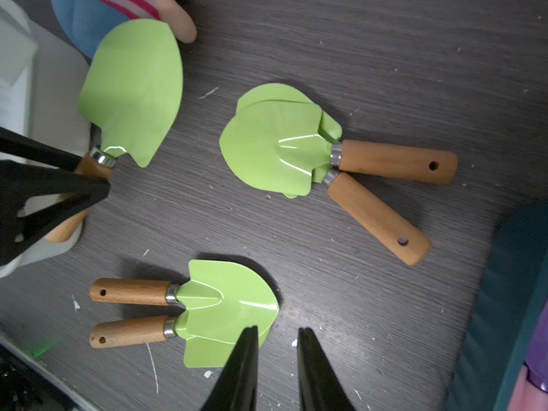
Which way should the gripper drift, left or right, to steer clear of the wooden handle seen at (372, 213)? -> Left
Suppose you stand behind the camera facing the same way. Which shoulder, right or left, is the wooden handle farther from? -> Left
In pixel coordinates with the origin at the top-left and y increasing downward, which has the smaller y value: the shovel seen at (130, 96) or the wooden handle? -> The shovel
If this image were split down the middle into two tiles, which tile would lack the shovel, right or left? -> Right
